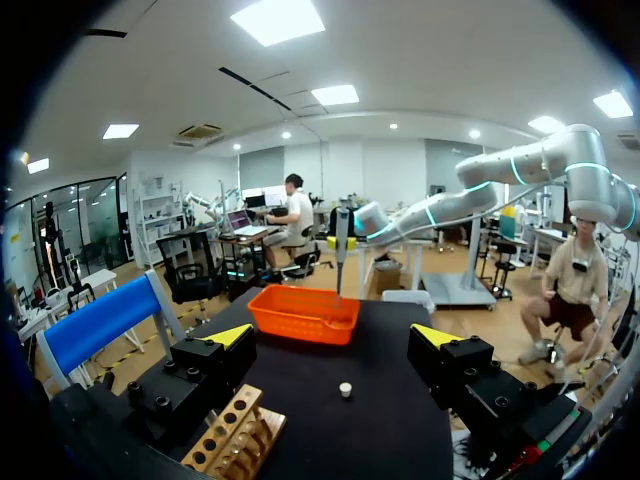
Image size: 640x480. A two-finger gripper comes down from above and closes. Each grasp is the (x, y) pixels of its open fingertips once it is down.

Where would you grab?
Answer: [[335, 393], [355, 392]]

